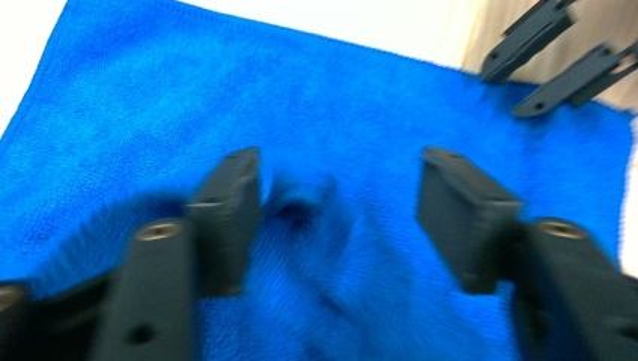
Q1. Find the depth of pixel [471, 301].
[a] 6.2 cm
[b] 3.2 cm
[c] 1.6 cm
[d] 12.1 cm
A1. d

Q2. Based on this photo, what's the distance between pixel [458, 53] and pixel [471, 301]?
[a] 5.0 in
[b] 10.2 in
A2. a

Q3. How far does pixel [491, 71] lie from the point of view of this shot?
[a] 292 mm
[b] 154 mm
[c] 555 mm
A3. b

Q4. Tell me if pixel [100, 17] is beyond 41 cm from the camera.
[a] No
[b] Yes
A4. a

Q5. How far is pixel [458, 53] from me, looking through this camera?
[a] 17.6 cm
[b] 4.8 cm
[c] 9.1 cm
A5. a

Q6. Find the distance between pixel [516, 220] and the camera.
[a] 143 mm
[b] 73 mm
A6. b

